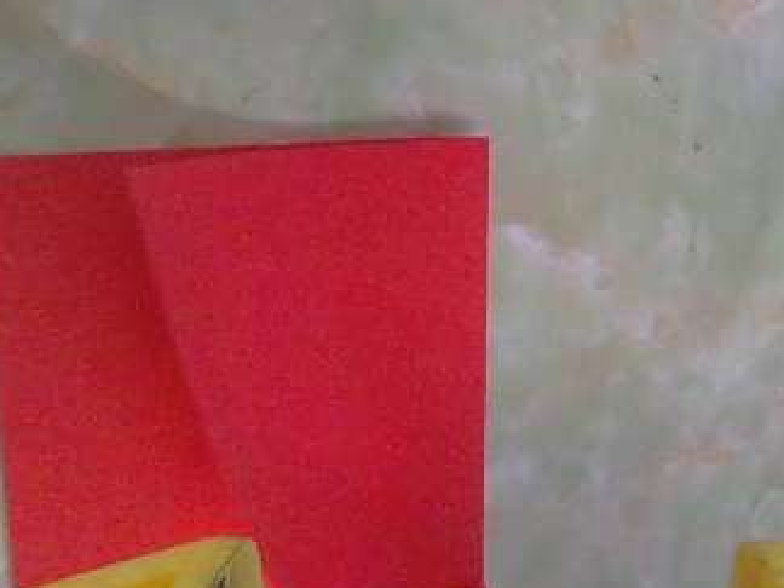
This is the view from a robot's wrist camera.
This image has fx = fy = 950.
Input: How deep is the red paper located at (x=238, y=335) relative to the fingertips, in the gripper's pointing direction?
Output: 6.7 centimetres from the fingertips.
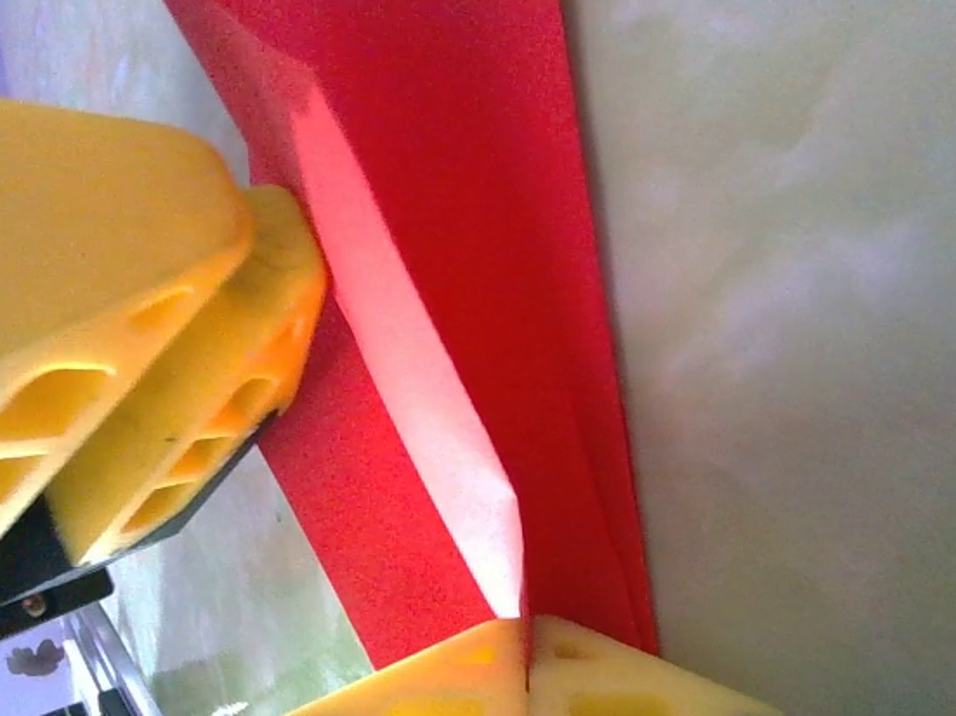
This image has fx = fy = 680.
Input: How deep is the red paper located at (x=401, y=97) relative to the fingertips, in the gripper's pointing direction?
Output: 3.4 centimetres from the fingertips.
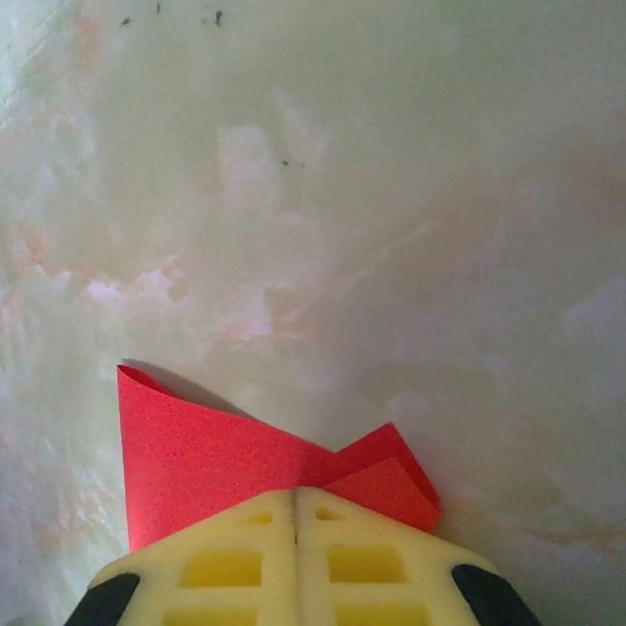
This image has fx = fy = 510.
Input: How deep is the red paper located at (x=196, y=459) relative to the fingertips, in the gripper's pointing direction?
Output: 1.7 centimetres from the fingertips.
